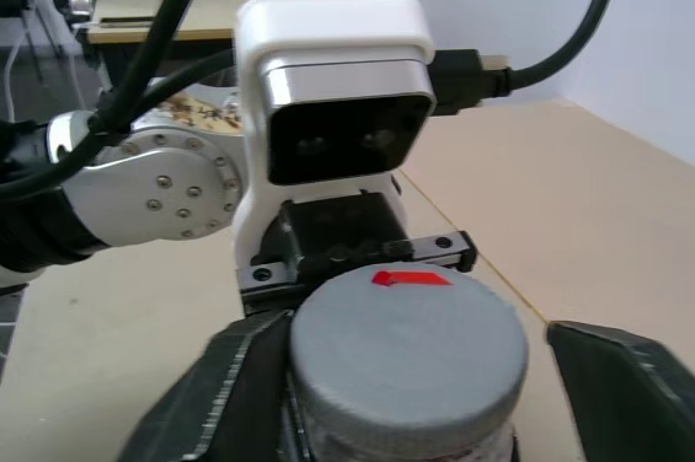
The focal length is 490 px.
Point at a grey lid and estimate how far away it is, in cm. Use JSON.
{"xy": [409, 370], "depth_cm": 9.0}
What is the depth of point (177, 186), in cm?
19.4
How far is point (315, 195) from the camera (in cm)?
15.2
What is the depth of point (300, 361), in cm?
9.2
